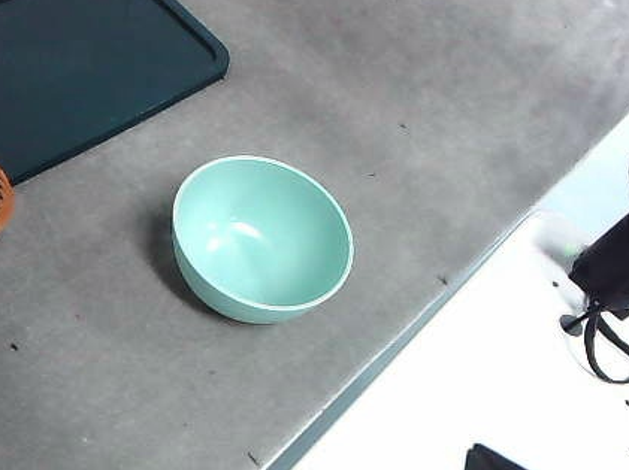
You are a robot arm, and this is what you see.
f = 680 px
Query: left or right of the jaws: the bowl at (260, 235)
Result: right
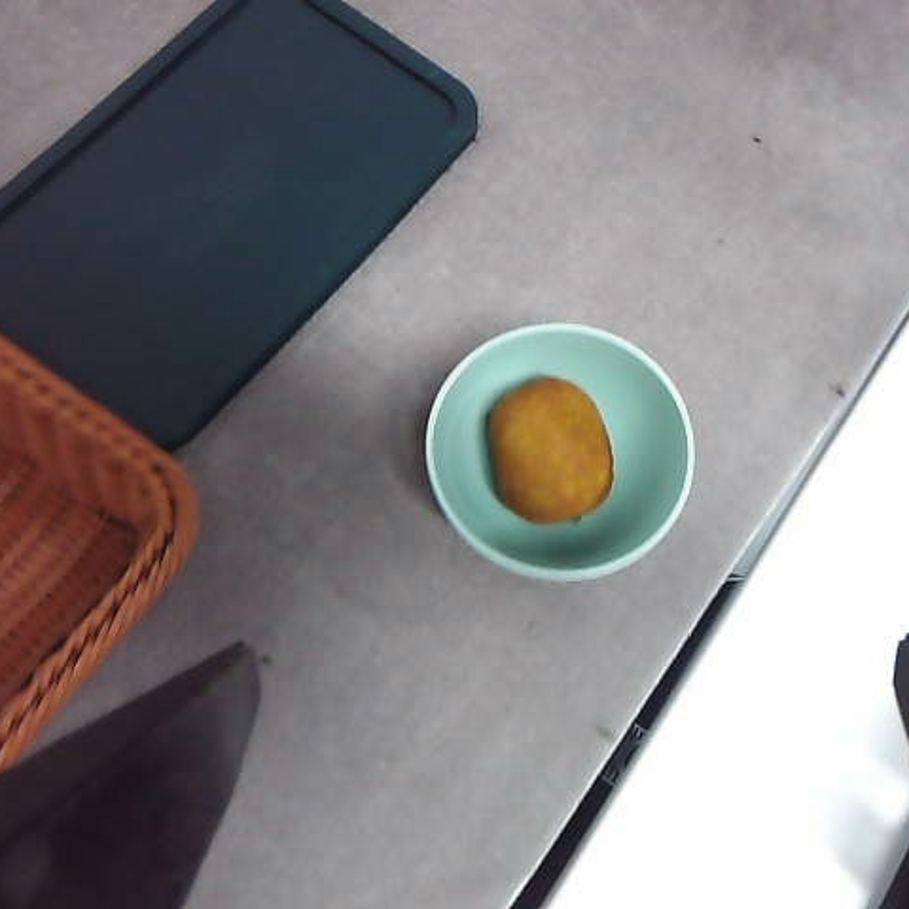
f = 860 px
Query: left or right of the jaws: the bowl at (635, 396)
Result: right
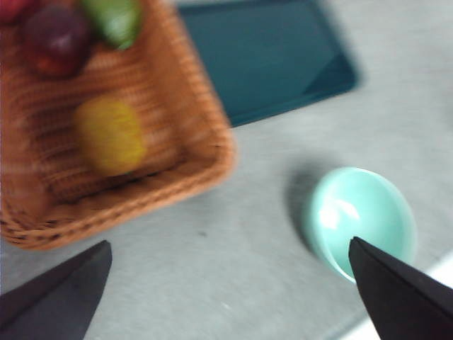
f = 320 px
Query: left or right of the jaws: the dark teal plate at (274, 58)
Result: right
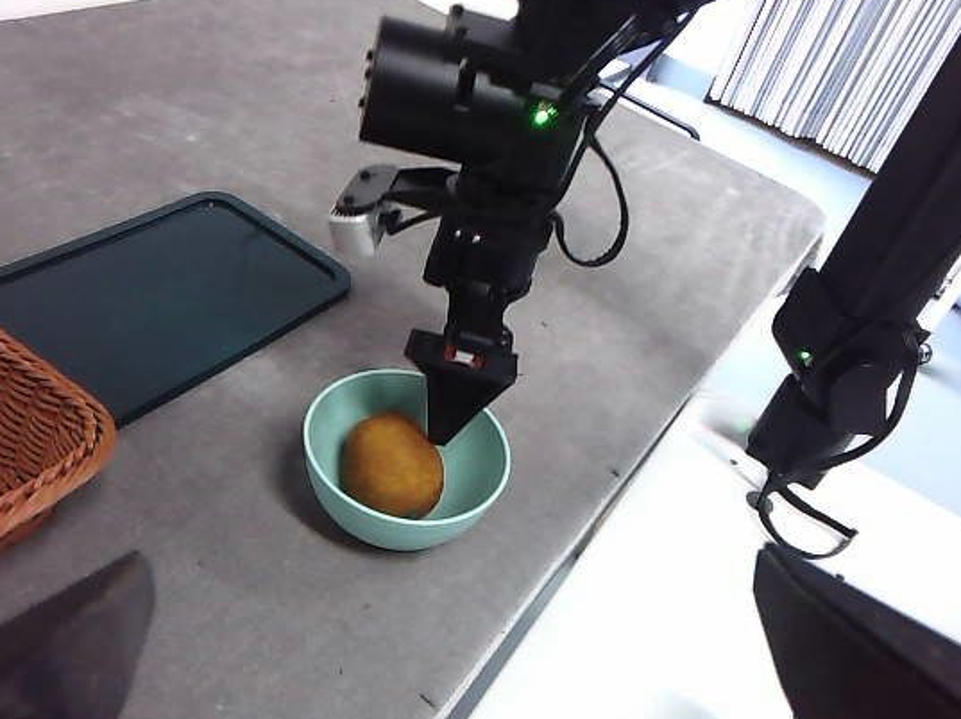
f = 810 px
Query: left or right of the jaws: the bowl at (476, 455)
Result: right
